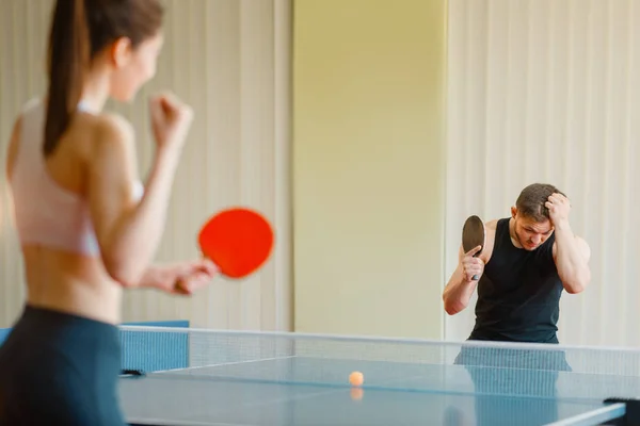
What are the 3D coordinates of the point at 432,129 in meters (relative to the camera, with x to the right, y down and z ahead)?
(0.65, -0.48, 6.43)

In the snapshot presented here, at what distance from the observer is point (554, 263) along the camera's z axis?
459cm

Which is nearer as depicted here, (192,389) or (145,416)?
(145,416)

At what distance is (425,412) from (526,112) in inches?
137

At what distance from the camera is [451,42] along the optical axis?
21.0ft

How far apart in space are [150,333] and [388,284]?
215cm

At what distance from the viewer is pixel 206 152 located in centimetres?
718

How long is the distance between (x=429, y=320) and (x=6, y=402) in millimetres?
4959

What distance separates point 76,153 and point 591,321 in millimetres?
4866

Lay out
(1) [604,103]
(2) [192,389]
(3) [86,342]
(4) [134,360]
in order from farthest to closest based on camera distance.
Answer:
(1) [604,103] > (4) [134,360] > (2) [192,389] > (3) [86,342]

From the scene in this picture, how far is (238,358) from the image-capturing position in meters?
4.79

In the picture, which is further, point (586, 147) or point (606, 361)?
point (586, 147)

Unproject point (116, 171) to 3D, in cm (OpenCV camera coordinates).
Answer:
(-29, -6, 160)

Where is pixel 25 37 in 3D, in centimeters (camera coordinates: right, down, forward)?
(-206, -122, 776)

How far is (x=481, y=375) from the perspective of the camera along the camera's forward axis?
381cm

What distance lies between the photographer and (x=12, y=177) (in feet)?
5.77

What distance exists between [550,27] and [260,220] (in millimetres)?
4428

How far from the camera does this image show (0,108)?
7.87m

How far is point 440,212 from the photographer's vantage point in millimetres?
6430

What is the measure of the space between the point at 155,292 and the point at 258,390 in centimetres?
388

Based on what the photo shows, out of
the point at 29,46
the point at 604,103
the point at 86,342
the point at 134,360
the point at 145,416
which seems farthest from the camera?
the point at 29,46

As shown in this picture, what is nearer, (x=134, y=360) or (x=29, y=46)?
(x=134, y=360)

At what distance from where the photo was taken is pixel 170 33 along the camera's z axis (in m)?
7.25
